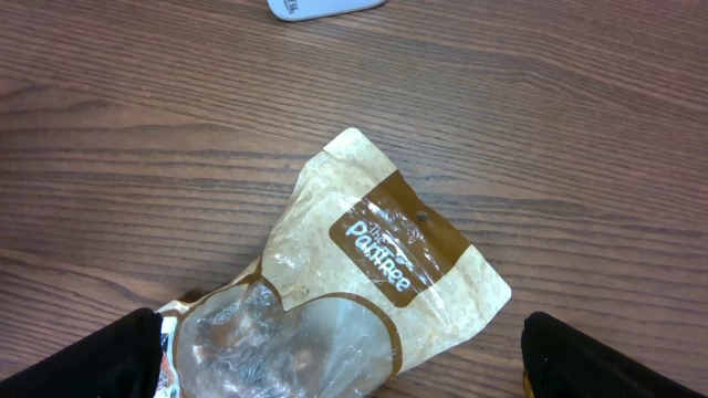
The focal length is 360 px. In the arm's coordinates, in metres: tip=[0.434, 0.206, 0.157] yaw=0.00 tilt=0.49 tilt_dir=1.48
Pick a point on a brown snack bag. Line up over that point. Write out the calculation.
Brown snack bag: pixel (370, 289)
Spot straight below the gripper: (341, 265)
Error right in the image ~ 0.018 m
Error up in the image ~ -0.015 m
Image right, in the arm's axes = (cos(yaw), sin(yaw)) = (cos(0.00), sin(0.00)) = (1.000, 0.000)
Image up, in the arm's axes = (-sin(yaw), cos(yaw)) = (0.000, 1.000)
Move = error right * image right + error up * image up = 0.018 * (1.000, 0.000) + (-0.015) * (0.000, 1.000) = (0.018, -0.015) m
Goal = tip + move = (0.434, 0.206) + (0.018, -0.015) = (0.452, 0.191) m
Length of the move = sqrt(0.018**2 + (-0.015)**2) = 0.023 m
Lined up already (within 0.02 m)? 0.023 >= 0.02, so no
